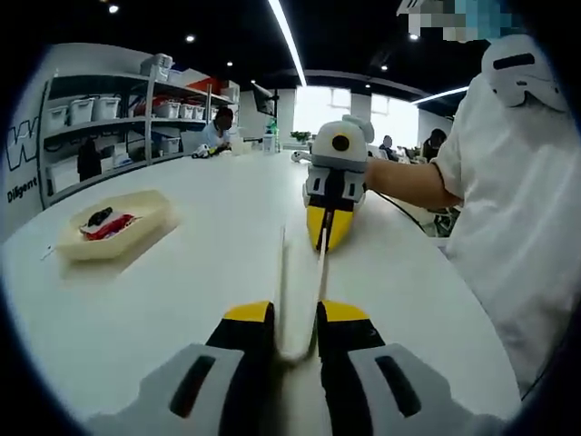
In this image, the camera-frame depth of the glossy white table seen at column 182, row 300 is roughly 119 millimeters.
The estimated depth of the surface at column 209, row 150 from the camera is 1013 millimeters.
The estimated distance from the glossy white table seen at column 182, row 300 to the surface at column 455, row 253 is 305 millimeters.
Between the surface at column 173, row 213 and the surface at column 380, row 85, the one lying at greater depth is the surface at column 380, row 85.
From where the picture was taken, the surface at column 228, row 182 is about 470 millimeters away.
